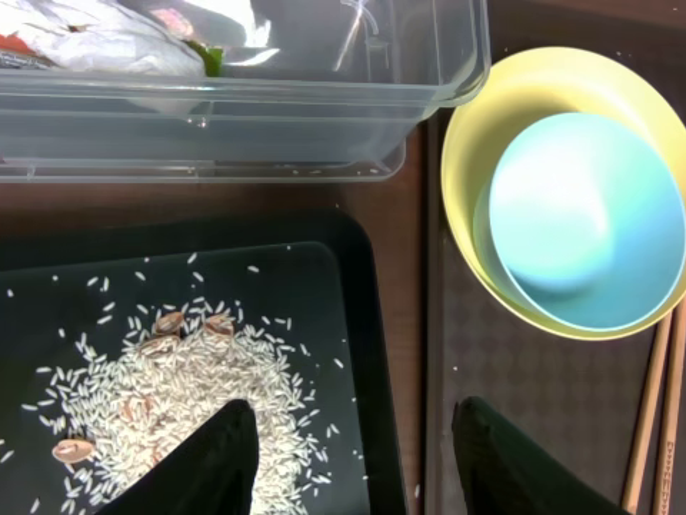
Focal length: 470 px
- How far off is the point at (436, 57) from whoever took this picture?
1) 111 millimeters 2) 221 millimeters 3) 439 millimeters
- 2) 221 millimeters
- depth from camera for the point at (235, 218)
1) 471 millimeters 2) 229 millimeters 3) 111 millimeters
- 2) 229 millimeters
- distance camera the point at (493, 445)
1) 35 millimeters 2) 290 millimeters 3) 71 millimeters 4) 143 millimeters
- 3) 71 millimeters
- In terms of distance to the camera, which is greater: the point at (192, 487) or the point at (156, 136)?
1) the point at (156, 136) 2) the point at (192, 487)
- 1) the point at (156, 136)
- What's the camera depth reading for the point at (277, 369)?
1) 251 millimeters 2) 504 millimeters 3) 356 millimeters 4) 713 millimeters
- 1) 251 millimeters
- how about the point at (175, 315), is it farther than 100 millimeters from the camera
1) Yes 2) No
- 1) Yes
- For the log: distance between the point at (156, 136) and the point at (175, 315)?
1) 91 millimeters 2) 58 millimeters
- 1) 91 millimeters
- Find the distance between the point at (235, 218) and the point at (436, 57).
1) 72 millimeters 2) 124 millimeters
- 2) 124 millimeters
